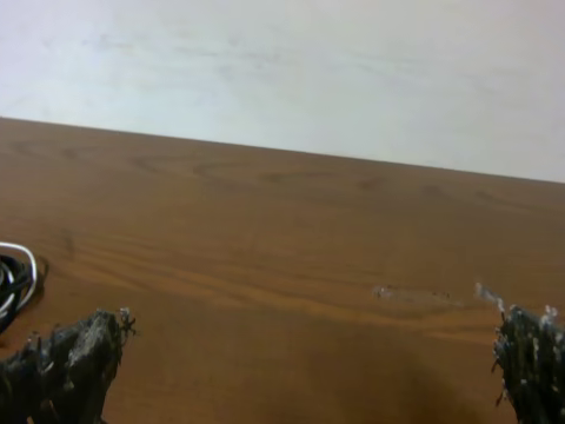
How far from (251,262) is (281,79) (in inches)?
12.14

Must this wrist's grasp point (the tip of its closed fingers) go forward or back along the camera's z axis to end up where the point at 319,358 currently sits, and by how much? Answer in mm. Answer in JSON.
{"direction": "forward", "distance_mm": 190}

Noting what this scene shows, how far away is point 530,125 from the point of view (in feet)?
1.730

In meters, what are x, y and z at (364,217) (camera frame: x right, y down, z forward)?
(0.098, 0.006, 0.452)

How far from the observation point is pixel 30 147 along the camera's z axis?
1.916ft

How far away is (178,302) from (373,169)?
35.9 cm

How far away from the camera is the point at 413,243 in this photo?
411 millimetres

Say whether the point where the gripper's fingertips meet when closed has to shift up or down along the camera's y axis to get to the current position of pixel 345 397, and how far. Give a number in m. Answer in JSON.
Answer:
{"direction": "down", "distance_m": 0.093}

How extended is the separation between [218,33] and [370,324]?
0.451 meters

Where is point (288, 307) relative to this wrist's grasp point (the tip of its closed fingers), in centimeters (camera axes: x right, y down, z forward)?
(0.2, 4.8, 23.2)

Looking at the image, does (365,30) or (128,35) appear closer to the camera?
(365,30)

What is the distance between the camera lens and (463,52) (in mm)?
498

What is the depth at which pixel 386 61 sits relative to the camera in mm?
523

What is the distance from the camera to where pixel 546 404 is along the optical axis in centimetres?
7.3

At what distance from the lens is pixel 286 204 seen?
47.3 cm

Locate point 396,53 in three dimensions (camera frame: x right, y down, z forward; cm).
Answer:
(15.7, -21.7, 51.5)

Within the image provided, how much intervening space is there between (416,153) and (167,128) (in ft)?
1.322

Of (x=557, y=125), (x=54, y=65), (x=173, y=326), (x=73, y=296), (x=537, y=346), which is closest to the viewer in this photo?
(x=537, y=346)

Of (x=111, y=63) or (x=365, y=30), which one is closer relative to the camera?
(x=365, y=30)

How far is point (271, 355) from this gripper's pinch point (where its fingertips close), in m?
0.205

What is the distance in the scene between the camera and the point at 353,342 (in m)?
0.298

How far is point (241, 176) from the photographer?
0.533 metres

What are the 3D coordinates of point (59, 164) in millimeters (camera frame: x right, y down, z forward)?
(-307, -66, 539)

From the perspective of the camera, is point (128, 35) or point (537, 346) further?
point (128, 35)

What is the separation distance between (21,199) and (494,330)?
51.8 centimetres

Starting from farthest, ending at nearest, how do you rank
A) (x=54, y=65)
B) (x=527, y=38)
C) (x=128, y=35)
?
(x=54, y=65) > (x=128, y=35) > (x=527, y=38)

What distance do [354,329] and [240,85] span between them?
412 mm
